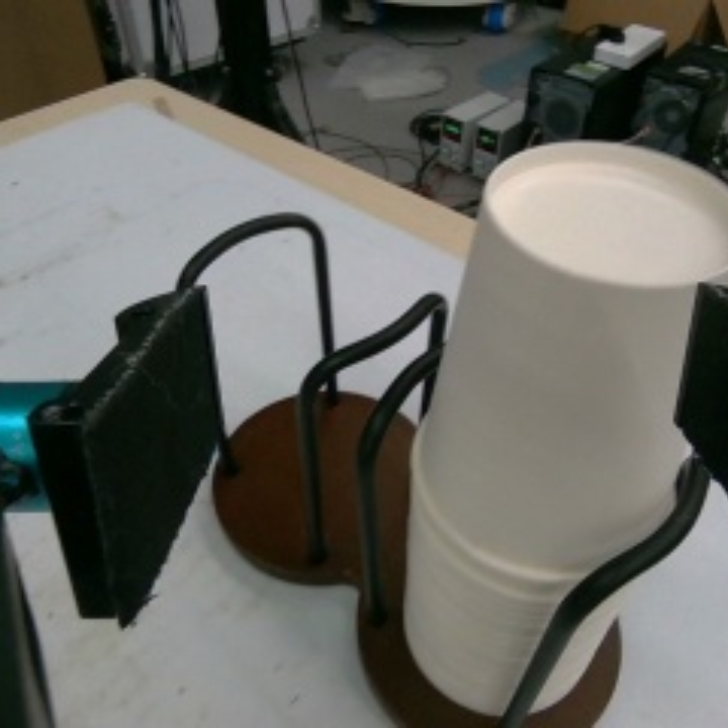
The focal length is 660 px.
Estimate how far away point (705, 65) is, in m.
1.574
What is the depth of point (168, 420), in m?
0.090
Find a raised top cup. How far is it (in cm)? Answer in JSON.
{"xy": [580, 350], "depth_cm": 12.8}
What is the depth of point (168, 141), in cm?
58.0
